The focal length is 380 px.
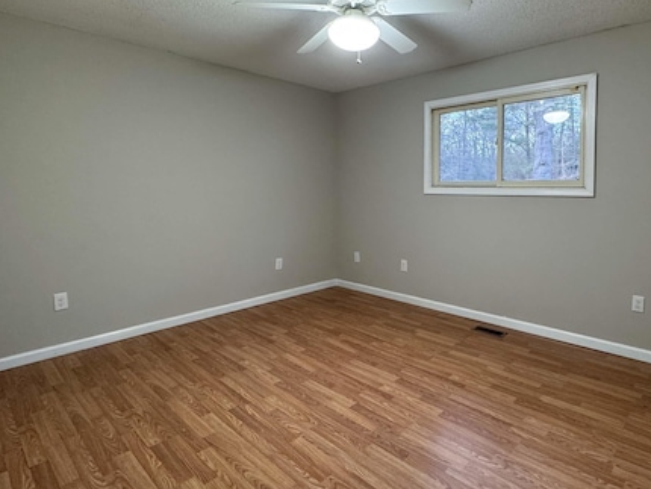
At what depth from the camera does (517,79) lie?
2.89 meters

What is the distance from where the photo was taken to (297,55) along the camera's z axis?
3.15 m

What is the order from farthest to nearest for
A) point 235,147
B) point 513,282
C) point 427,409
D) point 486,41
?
1. point 235,147
2. point 513,282
3. point 486,41
4. point 427,409

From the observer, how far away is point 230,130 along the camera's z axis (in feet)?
12.2

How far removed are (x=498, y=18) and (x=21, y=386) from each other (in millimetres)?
3817

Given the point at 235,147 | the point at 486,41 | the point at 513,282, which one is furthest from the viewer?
the point at 235,147

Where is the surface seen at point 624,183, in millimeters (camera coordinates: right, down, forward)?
(2149, -434, 2451)

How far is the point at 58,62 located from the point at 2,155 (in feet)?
2.42

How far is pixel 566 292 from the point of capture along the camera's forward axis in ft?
9.36

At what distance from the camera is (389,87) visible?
12.8 ft

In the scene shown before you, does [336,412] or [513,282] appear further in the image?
[513,282]

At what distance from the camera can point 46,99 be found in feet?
9.21

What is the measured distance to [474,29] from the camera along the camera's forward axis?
2463 millimetres

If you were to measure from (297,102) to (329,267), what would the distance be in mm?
1997

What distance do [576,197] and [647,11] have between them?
4.29 feet

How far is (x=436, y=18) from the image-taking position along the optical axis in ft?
7.61

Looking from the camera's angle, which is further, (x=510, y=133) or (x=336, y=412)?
(x=510, y=133)

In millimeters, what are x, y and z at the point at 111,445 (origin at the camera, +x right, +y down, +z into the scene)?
(-983, 926, 2056)

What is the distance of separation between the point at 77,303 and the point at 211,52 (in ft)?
7.29

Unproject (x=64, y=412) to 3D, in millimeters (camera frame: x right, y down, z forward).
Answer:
(-1378, 878, 2361)

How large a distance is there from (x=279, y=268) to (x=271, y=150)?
128 centimetres

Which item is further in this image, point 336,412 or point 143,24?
point 143,24

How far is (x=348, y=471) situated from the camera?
1766 mm
